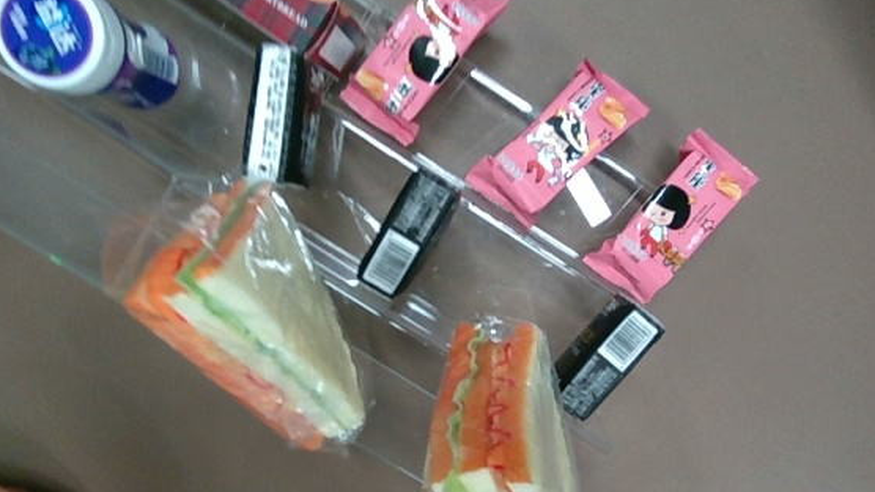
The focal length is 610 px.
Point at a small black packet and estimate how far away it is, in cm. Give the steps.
Pixel: (617, 338)
Edge pixels: (578, 335), (624, 376)
Size in pixels = √((624 − 578)² + (376 − 335)²) = 62 px
Physical size ≈ 3.8 cm
Distance = focal length × physical size ÷ size in pixels = 610 × 3.8 ÷ 62 = 37.4 cm
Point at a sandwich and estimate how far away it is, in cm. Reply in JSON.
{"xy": [498, 472], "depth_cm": 24.5}
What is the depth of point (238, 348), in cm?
25.8
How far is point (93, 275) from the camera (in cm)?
46.4
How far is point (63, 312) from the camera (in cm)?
48.2
